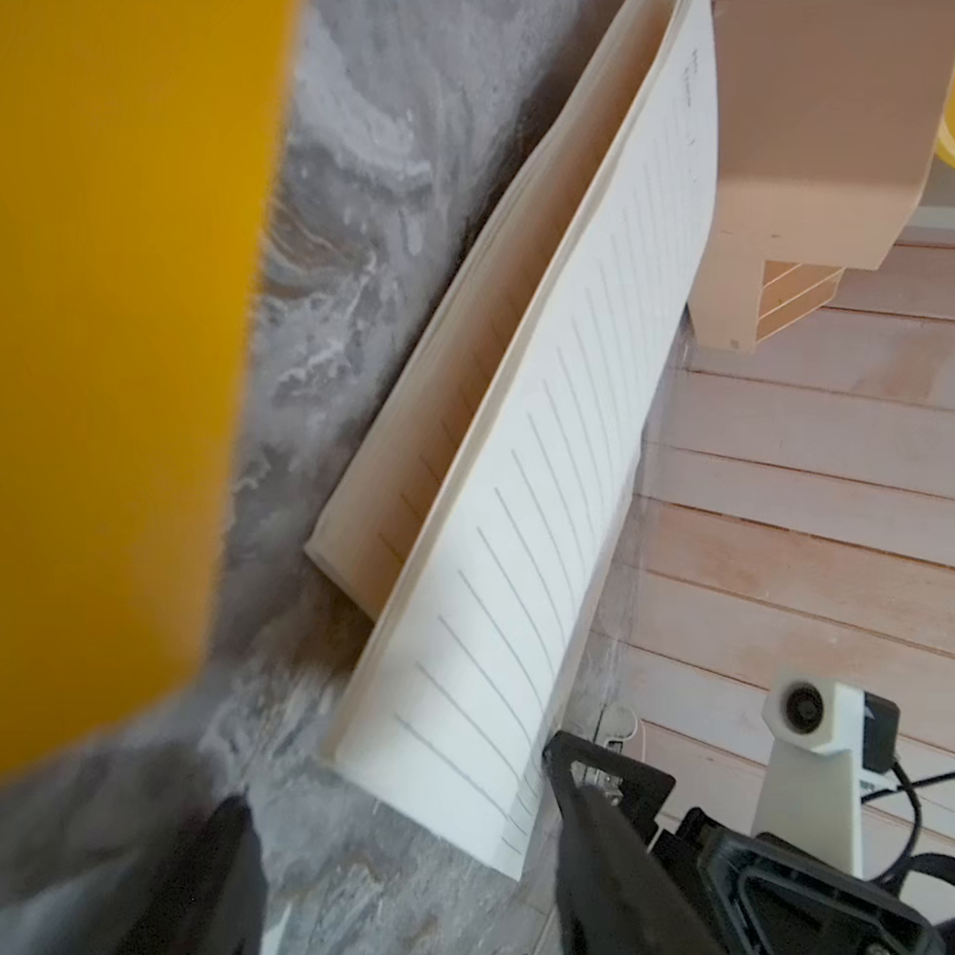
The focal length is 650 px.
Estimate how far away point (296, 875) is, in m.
0.122
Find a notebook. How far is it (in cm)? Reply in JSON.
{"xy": [471, 518], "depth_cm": 11.0}
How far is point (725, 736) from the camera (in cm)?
59.0
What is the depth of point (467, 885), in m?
0.239
